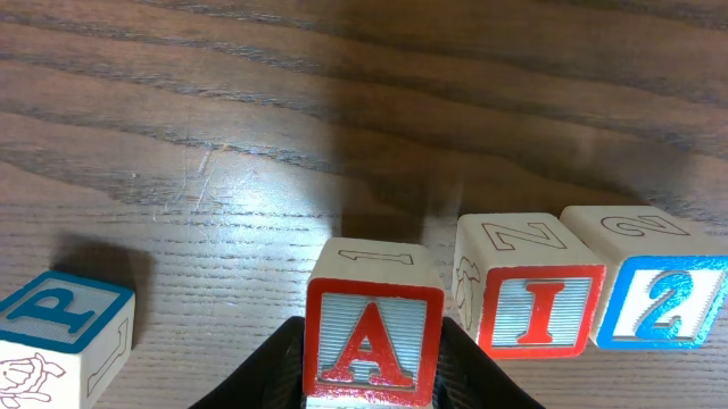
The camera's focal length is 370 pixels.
What's the range from the camera to the spot at pixel (487,26)? A rough figure will do. 9 cm
What's the range from the camera to the spot at pixel (85,382)? A rough figure will do. 10 cm
What's the range from the camera to the block @ (373,340)? A rough figure will do. 8 cm
What's the range from the camera to the spot at pixel (465,206)? A rough figure will do. 11 cm
What's the range from the camera to the spot at pixel (519,286)? A rough figure will do. 9 cm
What's the range from the camera to the spot at pixel (698,328)? A rough figure will do. 10 cm
